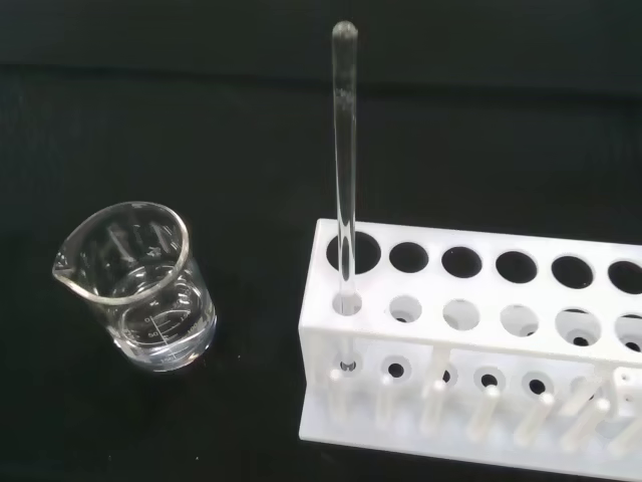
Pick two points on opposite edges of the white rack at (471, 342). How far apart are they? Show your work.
Physical size ≈ 13.2 cm
Opposite edges: (465, 460), (484, 233)
Size in pixels = √((484 - 465)² + (460 - 233)²) = 228 px
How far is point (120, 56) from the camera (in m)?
0.578
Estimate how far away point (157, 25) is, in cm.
60.3
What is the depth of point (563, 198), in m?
0.466
